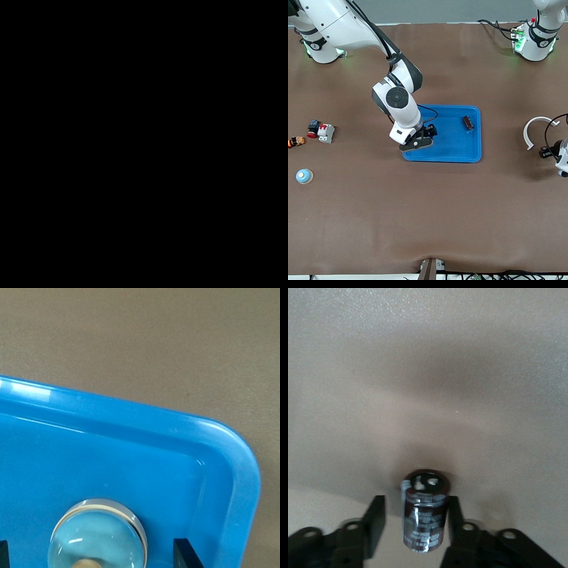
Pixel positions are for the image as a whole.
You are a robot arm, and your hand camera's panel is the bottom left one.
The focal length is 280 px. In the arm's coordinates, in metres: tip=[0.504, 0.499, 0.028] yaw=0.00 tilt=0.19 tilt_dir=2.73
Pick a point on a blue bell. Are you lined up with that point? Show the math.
Blue bell: at (97, 561)
Going straight down, the gripper lands at: (90, 544)
Offset right in the image ~ 0.006 m
Offset up in the image ~ -0.005 m
Image right, in the arm's axes = (cos(yaw), sin(yaw)) = (cos(0.00), sin(0.00)) = (1.000, 0.000)
Image up, in the arm's axes = (-sin(yaw), cos(yaw)) = (0.000, 1.000)
Move = offset right * image right + offset up * image up = 0.006 * (1.000, 0.000) + (-0.005) * (0.000, 1.000) = (0.006, -0.005) m
Goal = tip + move = (0.504, 0.499) + (0.006, -0.005) = (0.510, 0.494) m
Distance to move = sqrt(0.006**2 + (-0.005)**2) = 0.008 m
Lined up (within 0.02 m)? 0.008 < 0.02, so yes
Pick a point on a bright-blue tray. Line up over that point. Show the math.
Bright-blue tray: at (92, 448)
Going straight down, the gripper lands at: (90, 544)
Offset right in the image ~ -0.004 m
Offset up in the image ~ 0.055 m
Image right, in the arm's axes = (cos(yaw), sin(yaw)) = (cos(0.00), sin(0.00)) = (1.000, 0.000)
Image up, in the arm's axes = (-sin(yaw), cos(yaw)) = (0.000, 1.000)
Move = offset right * image right + offset up * image up = -0.004 * (1.000, 0.000) + 0.055 * (0.000, 1.000) = (-0.004, 0.055) m
Goal = tip + move = (0.504, 0.499) + (-0.004, 0.055) = (0.500, 0.554) m
Distance to move = sqrt((-0.004)**2 + 0.055**2) = 0.055 m
Lined up before the move (within 0.02 m)? 0.055 >= 0.02, so no
